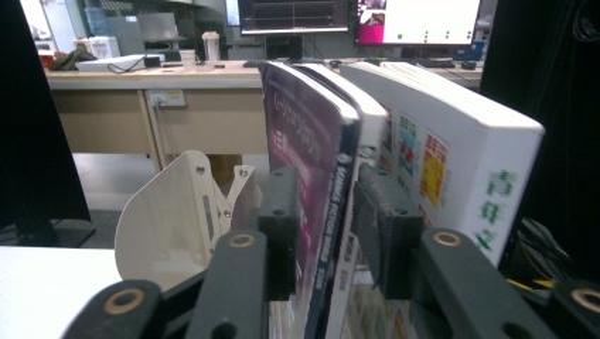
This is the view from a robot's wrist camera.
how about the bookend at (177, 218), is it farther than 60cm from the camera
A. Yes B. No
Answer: B.
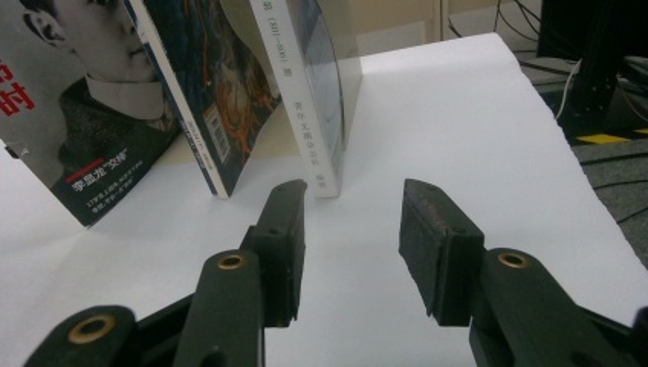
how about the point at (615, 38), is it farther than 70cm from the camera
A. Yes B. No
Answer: A.
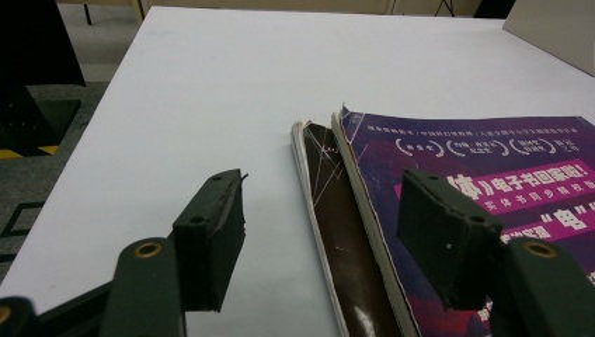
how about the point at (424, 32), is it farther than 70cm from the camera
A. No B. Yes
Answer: A.
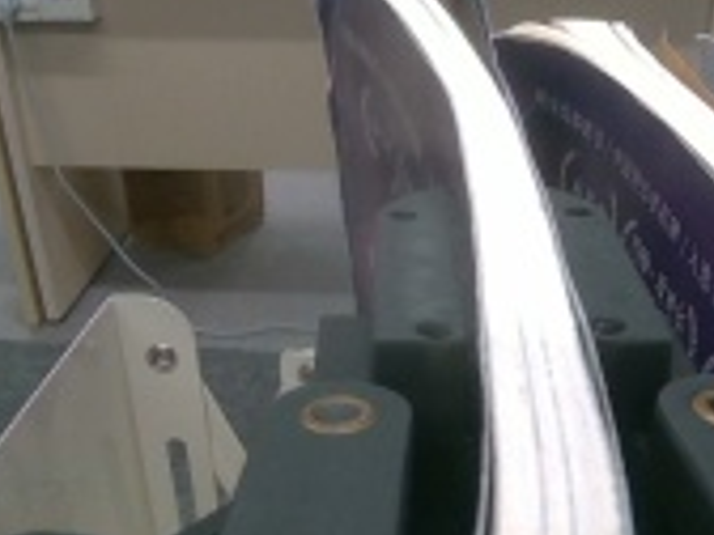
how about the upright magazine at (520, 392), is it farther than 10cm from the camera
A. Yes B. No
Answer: B.
